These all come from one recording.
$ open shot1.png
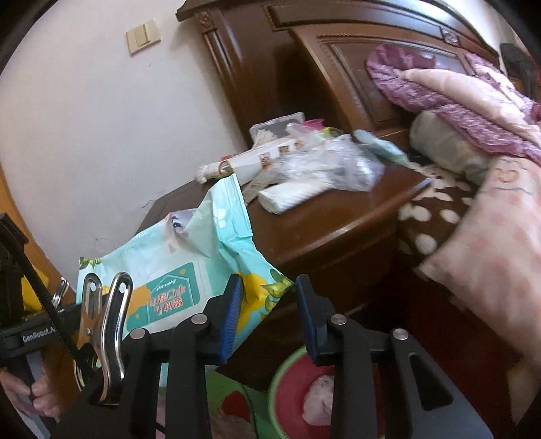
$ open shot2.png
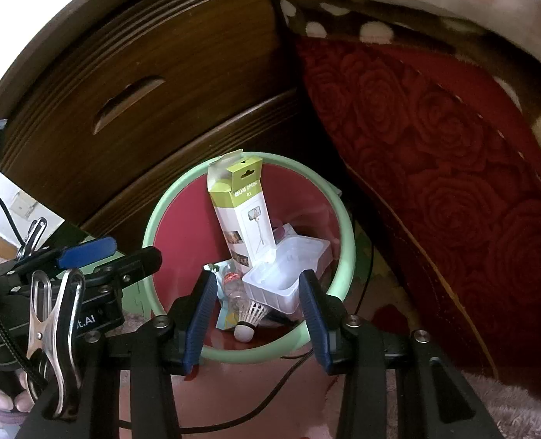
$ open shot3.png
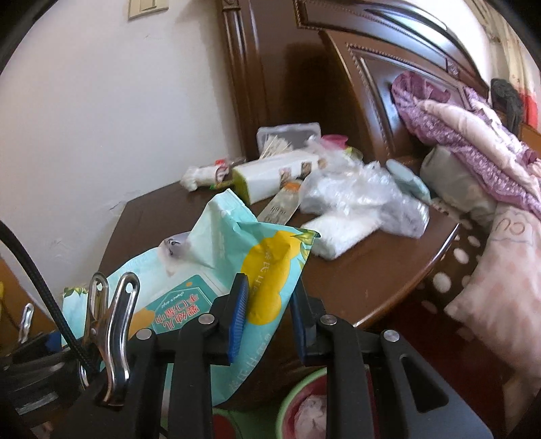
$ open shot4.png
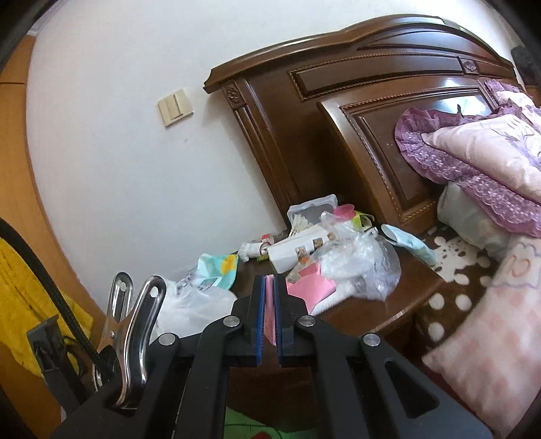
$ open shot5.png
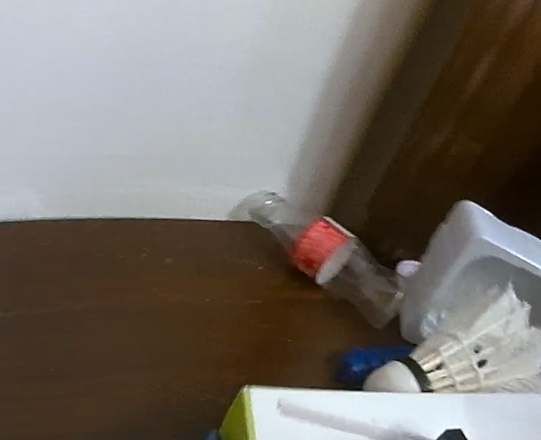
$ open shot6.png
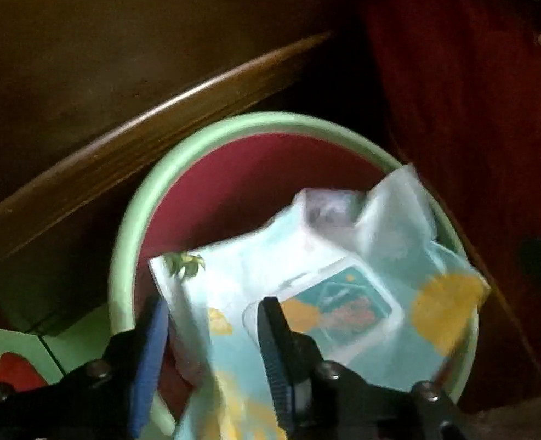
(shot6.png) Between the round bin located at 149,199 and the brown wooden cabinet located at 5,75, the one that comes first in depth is the brown wooden cabinet.
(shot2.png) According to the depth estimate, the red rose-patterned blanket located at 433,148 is 14 centimetres from the camera.
